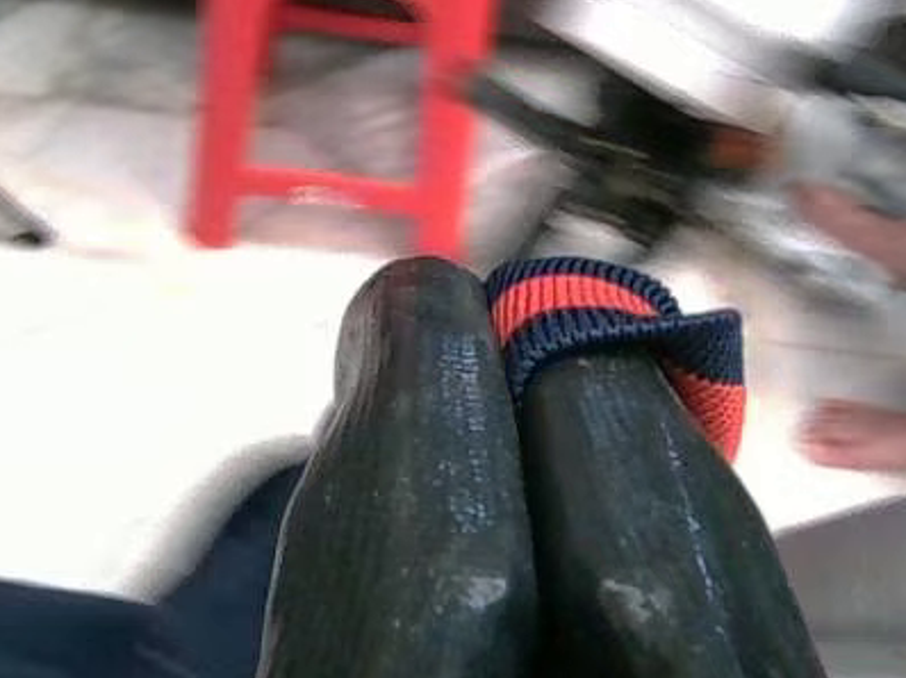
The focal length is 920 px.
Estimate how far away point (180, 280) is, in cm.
104.5
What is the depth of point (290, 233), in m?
1.118
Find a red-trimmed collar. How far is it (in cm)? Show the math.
Pixel: (622, 315)
Edge pixels: (489, 308), (743, 383)
Apparent size = sqrt((743 - 489)^2 + (383 - 308)^2) = 265 px
Physical size ≈ 2.4 cm
Distance from the camera = focal length * physical size / apparent size = 920 * 2.4 / 265 = 8.3 cm
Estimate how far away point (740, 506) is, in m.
0.063
